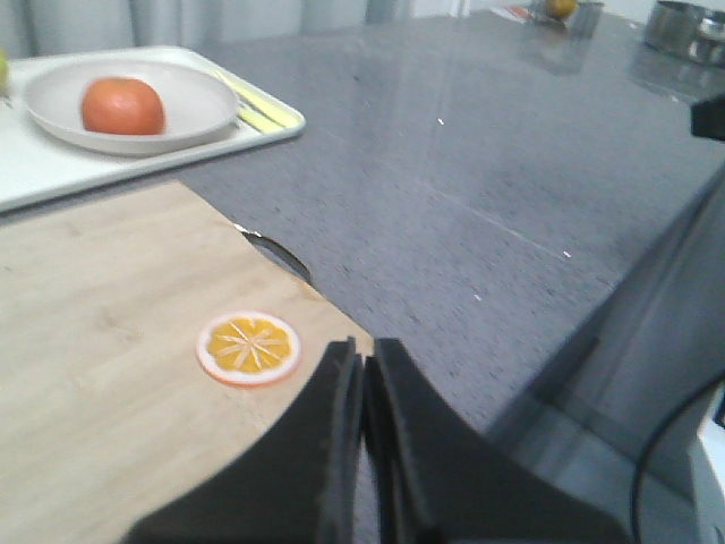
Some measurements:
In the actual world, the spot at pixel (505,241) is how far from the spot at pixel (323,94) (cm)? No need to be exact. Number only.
36

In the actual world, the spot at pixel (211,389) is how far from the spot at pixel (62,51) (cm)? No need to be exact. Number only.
59

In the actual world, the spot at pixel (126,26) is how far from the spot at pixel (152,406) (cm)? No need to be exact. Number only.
59

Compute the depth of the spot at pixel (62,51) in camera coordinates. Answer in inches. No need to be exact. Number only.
28

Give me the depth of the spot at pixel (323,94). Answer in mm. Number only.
733

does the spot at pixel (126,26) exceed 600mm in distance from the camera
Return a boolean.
True

